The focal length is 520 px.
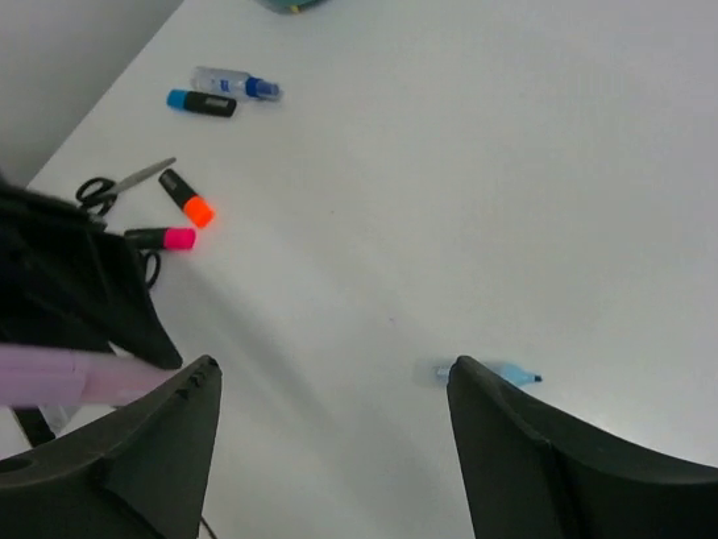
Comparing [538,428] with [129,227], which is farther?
[129,227]

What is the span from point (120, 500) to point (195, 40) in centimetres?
75.7

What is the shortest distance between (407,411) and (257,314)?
18.7cm

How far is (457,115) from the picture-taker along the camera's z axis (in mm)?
530

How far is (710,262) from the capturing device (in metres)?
0.405

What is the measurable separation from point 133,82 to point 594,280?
664 millimetres

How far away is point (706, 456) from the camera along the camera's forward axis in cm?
36.4

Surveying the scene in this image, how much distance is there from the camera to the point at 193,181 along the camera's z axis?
63.0 centimetres

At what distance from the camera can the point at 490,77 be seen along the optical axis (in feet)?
1.743

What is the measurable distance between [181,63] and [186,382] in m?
0.703

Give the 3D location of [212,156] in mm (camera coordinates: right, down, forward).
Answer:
(-179, -139, 633)

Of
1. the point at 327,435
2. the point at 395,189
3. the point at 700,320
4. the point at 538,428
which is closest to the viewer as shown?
the point at 538,428

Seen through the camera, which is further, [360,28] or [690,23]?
[360,28]

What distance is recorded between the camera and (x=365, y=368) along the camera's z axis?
18.63 inches

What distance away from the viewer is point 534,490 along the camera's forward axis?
85 mm

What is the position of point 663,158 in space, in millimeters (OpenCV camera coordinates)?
(256, -93, 445)

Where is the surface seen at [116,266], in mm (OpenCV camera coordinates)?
(-124, -1, 259)

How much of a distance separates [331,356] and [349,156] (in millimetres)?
216

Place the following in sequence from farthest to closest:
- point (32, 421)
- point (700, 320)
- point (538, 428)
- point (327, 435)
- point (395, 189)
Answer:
point (32, 421)
point (395, 189)
point (327, 435)
point (700, 320)
point (538, 428)

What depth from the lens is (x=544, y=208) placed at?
18.33 inches

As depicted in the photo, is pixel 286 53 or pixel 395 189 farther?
pixel 286 53

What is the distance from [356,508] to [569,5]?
1.703 feet

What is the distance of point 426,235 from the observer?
0.497 metres
